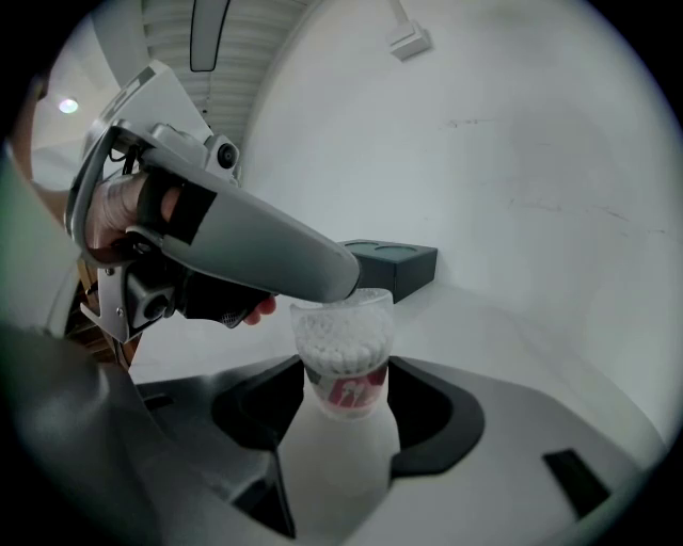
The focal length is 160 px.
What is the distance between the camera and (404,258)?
0.234m

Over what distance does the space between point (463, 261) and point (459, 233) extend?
0.178 ft

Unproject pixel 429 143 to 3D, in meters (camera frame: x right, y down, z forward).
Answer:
(0.172, -0.259, 0.245)

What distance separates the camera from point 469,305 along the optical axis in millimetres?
220

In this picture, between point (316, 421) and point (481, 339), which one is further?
point (481, 339)

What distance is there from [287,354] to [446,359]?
6.57 inches

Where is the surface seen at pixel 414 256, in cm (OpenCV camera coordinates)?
(11.6, -2.8, 24.7)

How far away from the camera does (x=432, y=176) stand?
0.265 metres

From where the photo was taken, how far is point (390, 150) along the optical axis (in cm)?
31.8

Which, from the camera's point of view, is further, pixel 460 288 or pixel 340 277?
pixel 460 288

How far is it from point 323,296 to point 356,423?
0.109 meters

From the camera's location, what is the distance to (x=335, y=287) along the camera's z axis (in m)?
0.063

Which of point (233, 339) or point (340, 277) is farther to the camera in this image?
point (233, 339)

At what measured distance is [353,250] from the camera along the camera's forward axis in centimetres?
31.8

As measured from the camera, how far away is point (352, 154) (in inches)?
16.09

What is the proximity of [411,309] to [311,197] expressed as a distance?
0.620 meters

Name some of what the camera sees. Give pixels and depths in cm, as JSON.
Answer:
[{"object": "cotton swab container", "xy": [345, 347], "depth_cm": 7.2}]

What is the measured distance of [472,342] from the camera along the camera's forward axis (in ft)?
0.488
